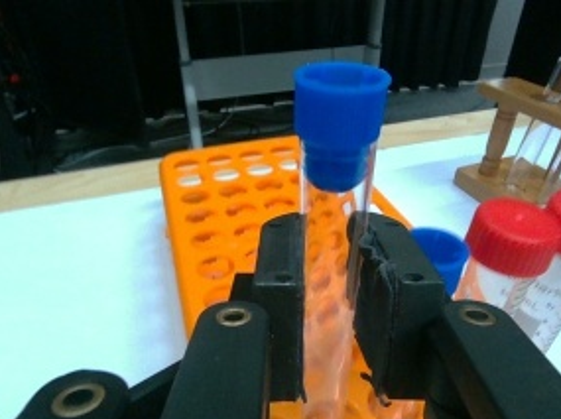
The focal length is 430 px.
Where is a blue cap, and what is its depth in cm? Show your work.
Pixel: (339, 87)
Endpoints: (343, 63), (343, 189)
Size in pixels = 189 − 63 = 126 px
Real size ≈ 1.9 cm
Depth = focal length × real size / size in pixels = 430 × 1.9 / 126 = 6.5 cm
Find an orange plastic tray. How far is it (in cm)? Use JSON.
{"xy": [229, 183], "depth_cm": 26.8}
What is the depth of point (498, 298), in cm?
11.2
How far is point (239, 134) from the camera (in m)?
1.971
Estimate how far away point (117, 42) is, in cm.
140.6
